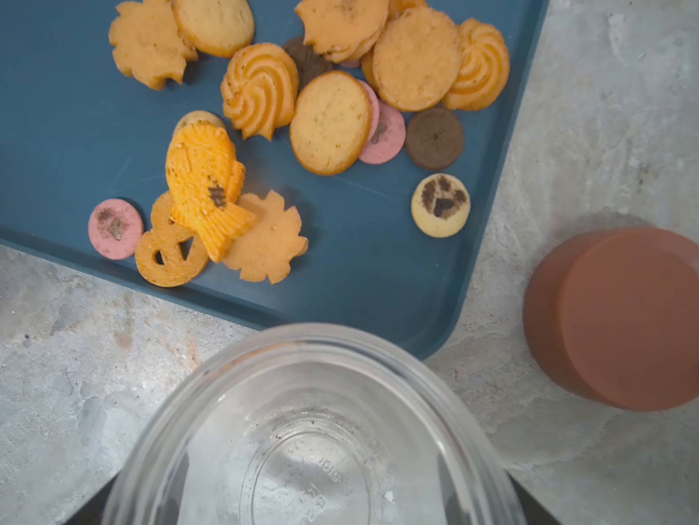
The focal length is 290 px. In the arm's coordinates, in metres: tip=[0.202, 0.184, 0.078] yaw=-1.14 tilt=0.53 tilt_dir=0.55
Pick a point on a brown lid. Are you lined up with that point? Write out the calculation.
Brown lid: pixel (631, 307)
Going straight down, the gripper lands at: (320, 385)
Error right in the picture ≈ 0.152 m
Error up in the picture ≈ 0.043 m
Picture right, in the arm's axes = (cos(yaw), sin(yaw)) = (cos(-1.14), sin(-1.14)) = (0.418, -0.909)
Picture up, in the arm's axes = (-sin(yaw), cos(yaw)) = (0.909, 0.418)
Move = error right × picture right + error up × picture up = 0.152 × (0.418, -0.909) + 0.043 × (0.909, 0.418) = (0.103, -0.120) m
Goal = tip + move = (0.202, 0.184) + (0.103, -0.120) = (0.305, 0.064) m
Length of the move = √(0.103² + (-0.120)²) = 0.158 m
Lined up (within 0.02 m)? 0.158 ≥ 0.02, so no
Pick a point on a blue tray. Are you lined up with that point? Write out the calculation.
Blue tray: pixel (33, 134)
Going straight down, the gripper lands at: (320, 385)
Error right in the picture ≈ -0.164 m
Error up in the picture ≈ 0.131 m
Picture right, in the arm's axes = (cos(yaw), sin(yaw)) = (cos(-1.14), sin(-1.14)) = (0.418, -0.909)
Picture up, in the arm's axes = (-sin(yaw), cos(yaw)) = (0.909, 0.418)
Move = error right × picture right + error up × picture up = -0.164 × (0.418, -0.909) + 0.131 × (0.909, 0.418) = (0.051, 0.204) m
Goal = tip + move = (0.202, 0.184) + (0.051, 0.204) = (0.253, 0.388) m
Length of the move = √(0.051² + 0.204²) = 0.210 m
Lined up (within 0.02 m)? 0.210 ≥ 0.02, so no
